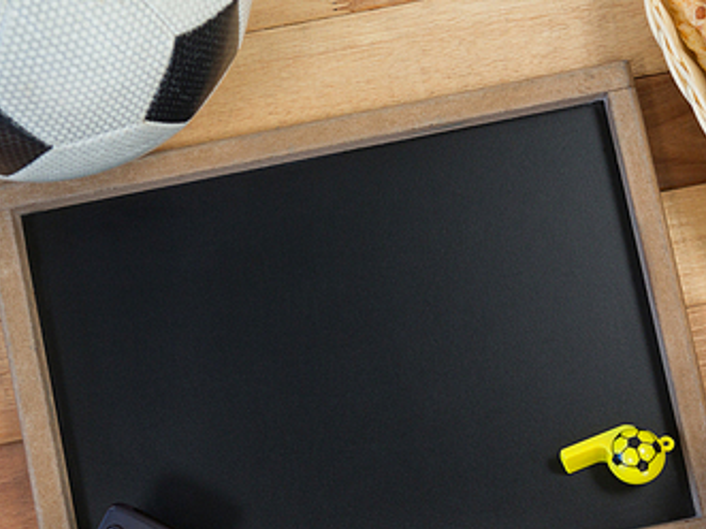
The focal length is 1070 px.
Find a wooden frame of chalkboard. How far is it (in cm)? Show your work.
Location: (314, 148)
Endpoints: (13, 359), (692, 346)
Apparent size = sqrt((692 - 13)^2 + (359 - 346)^2) = 679 px
Actual size: about 29.8 cm
Depth = focal length * actual size / apparent size = 1070 * 29.8 / 679 = 47.0 cm
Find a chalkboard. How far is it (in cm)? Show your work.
Location: (363, 359)
Endpoints: (50, 385), (664, 321)
Apparent size = sqrt((664 - 50)^2 + (385 - 321)^2) = 617 px
Actual size: about 27.5 cm
Depth = focal length * actual size / apparent size = 1070 * 27.5 / 617 = 47.7 cm
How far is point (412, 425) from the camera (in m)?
0.48
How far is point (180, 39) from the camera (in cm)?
37.0
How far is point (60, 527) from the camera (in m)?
0.46
